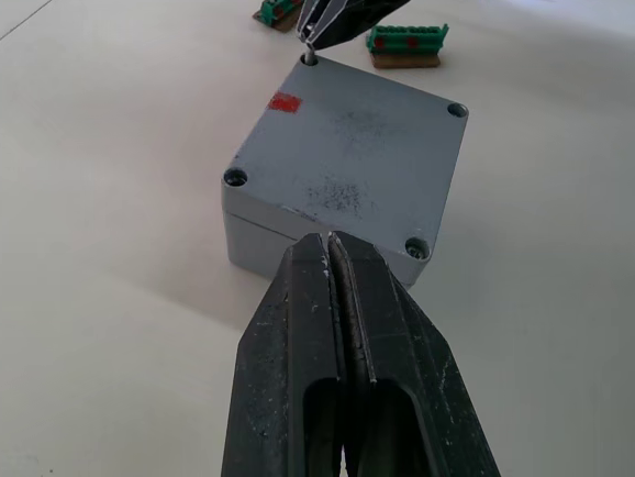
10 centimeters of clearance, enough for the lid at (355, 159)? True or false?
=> true
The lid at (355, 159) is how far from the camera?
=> about 13.8 centimeters
